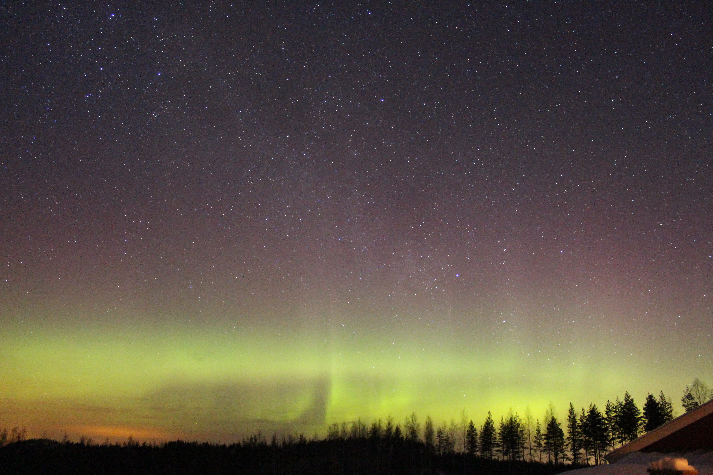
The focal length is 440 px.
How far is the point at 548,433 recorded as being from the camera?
224 ft

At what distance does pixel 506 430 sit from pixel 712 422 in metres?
78.9

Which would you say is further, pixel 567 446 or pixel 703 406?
pixel 567 446

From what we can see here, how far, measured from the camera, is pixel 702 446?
213 inches

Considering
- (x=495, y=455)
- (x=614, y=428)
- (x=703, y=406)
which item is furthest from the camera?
(x=495, y=455)

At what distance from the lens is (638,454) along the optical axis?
5.80m

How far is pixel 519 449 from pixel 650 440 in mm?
78775

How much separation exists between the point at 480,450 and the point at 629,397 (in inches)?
1250

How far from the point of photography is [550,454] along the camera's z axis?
224ft

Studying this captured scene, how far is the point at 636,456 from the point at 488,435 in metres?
79.7

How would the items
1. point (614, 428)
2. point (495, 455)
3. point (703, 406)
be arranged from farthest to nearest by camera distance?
point (495, 455) → point (614, 428) → point (703, 406)

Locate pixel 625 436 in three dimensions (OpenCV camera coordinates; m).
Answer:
(33.37, 24.76, 55.09)

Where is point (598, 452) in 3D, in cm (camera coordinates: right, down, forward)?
(3275, 2911, 6000)

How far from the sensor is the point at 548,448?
2692 inches

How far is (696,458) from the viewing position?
5.31 meters

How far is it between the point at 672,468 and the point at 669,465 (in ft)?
0.12

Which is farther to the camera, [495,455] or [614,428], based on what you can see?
[495,455]

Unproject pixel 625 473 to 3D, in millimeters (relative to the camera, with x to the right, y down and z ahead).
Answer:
(3072, 2697, 5066)

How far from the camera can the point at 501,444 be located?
248 ft

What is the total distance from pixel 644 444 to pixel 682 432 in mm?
529

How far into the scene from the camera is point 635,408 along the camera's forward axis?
53656 millimetres

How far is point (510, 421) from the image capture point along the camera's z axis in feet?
246

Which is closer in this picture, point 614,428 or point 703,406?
point 703,406
